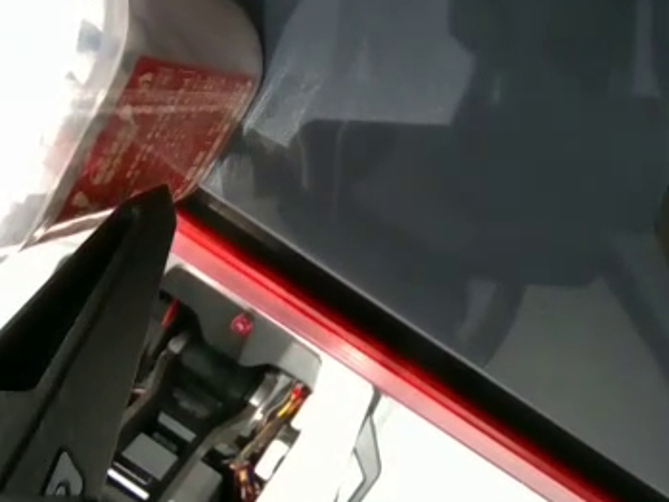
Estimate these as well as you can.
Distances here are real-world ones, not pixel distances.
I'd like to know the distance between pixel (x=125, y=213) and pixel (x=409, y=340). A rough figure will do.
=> ~9 centimetres
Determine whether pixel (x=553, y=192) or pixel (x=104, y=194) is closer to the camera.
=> pixel (x=104, y=194)
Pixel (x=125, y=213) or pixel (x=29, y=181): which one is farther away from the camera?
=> pixel (x=125, y=213)
